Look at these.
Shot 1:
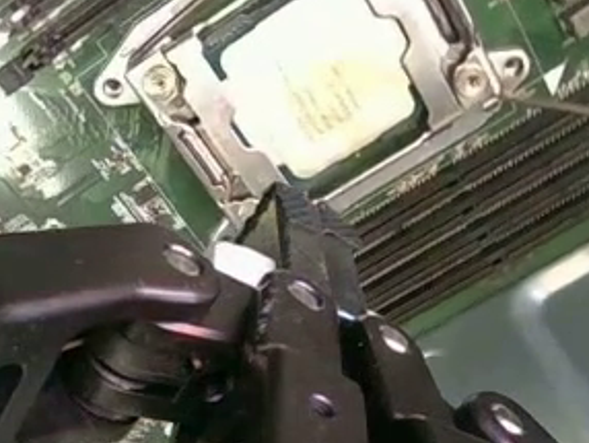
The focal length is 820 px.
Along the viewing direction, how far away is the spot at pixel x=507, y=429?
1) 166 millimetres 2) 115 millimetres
2
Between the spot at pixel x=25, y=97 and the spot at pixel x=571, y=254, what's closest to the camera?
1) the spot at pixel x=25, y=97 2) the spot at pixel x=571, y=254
1
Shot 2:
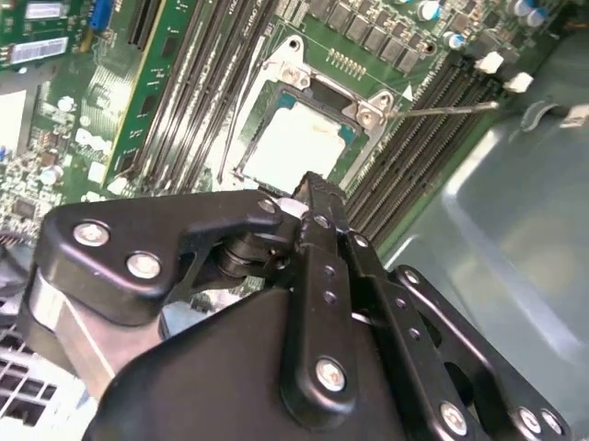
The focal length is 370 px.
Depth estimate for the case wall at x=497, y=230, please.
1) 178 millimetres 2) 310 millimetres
1
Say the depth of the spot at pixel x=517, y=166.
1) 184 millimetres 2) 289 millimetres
1
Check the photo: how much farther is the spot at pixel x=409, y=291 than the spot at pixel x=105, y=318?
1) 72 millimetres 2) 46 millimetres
2
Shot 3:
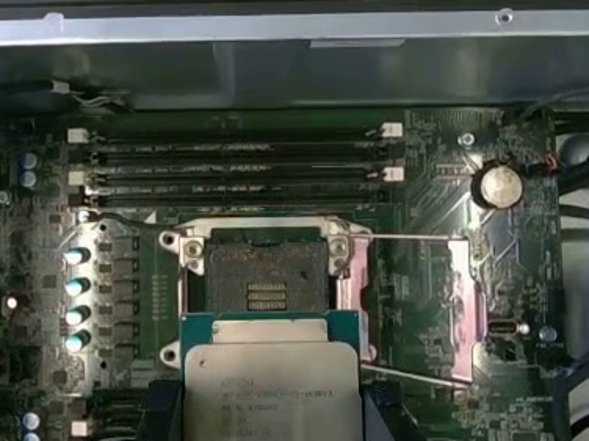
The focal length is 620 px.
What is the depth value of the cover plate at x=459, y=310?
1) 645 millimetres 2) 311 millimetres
2
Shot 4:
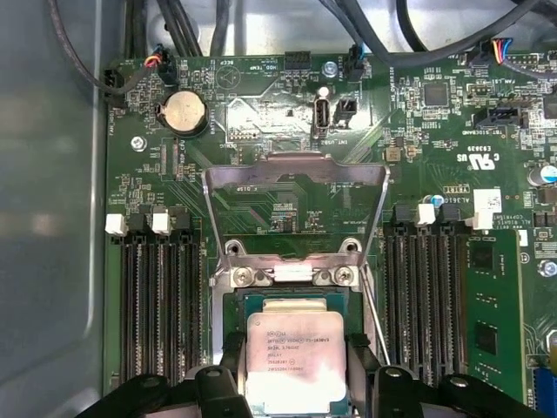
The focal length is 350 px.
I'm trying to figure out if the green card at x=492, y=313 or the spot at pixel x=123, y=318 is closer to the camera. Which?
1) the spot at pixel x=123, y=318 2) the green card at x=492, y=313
2
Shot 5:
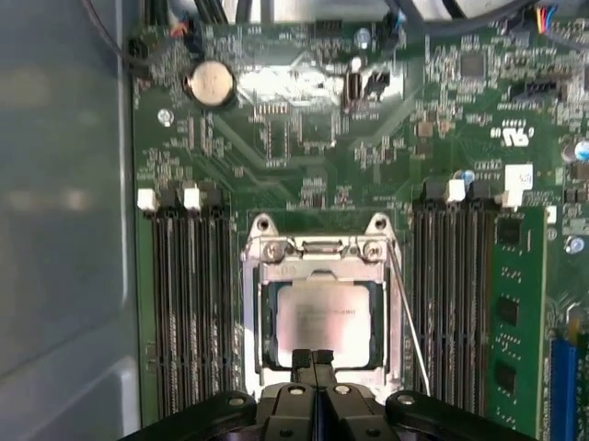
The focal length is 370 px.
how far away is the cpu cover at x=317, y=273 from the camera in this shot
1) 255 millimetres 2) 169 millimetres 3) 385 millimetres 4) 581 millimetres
2
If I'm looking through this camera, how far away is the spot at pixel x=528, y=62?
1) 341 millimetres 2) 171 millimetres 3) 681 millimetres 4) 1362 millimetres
2
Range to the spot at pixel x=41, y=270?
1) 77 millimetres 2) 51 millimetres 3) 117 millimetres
3
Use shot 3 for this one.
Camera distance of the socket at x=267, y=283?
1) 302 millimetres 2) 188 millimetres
1
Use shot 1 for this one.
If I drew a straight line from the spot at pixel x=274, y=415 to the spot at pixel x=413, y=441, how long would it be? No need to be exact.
22 millimetres
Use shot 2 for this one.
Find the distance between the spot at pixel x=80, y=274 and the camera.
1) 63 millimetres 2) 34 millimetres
1
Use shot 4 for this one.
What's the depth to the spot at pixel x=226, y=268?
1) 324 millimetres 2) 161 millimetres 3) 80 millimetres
2
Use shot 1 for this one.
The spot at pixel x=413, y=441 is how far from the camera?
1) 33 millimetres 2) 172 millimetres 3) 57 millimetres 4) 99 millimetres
4
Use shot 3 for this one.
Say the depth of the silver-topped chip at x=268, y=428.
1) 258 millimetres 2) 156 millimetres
2
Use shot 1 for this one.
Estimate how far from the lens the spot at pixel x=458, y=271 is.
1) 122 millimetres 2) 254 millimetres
2
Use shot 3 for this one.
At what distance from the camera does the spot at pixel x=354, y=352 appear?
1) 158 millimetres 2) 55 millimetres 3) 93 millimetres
1
